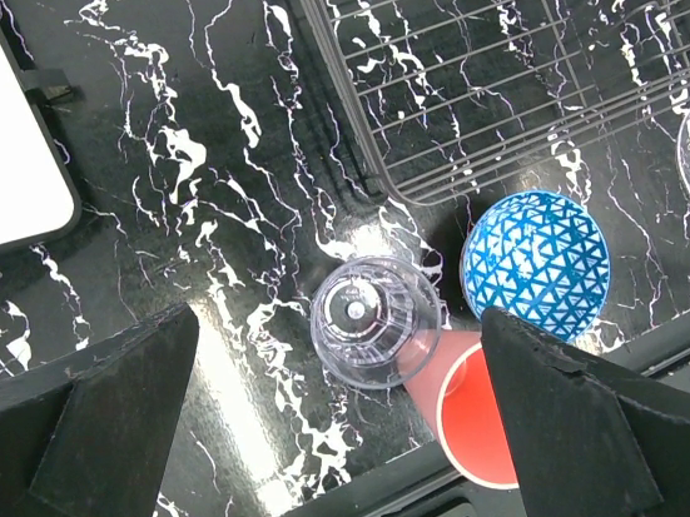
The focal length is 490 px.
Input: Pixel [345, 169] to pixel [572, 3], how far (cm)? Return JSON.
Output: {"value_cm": 25.7}
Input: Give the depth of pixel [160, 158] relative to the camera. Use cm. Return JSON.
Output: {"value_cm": 36.9}
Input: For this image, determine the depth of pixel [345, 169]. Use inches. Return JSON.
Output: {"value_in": 15.4}
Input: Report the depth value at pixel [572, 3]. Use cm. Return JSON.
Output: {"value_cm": 42.4}
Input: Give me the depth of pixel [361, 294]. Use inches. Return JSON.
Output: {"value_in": 15.5}
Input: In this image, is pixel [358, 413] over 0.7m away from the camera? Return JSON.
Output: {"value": false}
